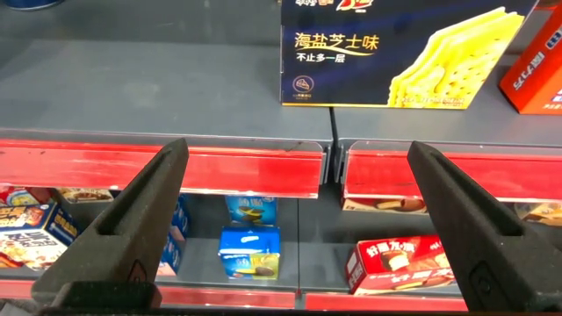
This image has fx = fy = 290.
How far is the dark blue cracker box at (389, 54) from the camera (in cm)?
20.9
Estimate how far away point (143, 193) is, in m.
0.091
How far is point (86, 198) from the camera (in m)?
0.611
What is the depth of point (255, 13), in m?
0.356
